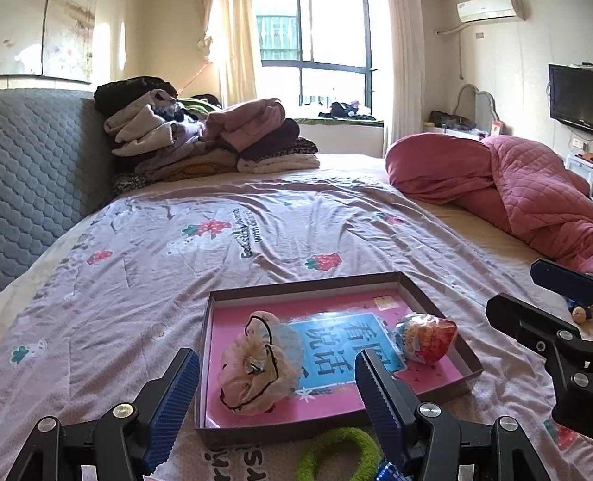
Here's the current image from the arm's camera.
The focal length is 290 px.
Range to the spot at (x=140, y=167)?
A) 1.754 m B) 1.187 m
B
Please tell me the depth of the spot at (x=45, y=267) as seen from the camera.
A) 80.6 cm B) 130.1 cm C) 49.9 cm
C
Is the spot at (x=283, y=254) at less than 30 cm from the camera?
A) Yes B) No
B
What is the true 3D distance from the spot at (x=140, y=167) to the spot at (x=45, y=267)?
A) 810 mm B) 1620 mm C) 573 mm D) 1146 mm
A
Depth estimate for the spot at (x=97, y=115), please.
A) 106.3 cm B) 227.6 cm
A
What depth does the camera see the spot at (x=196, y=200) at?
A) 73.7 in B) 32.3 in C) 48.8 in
B
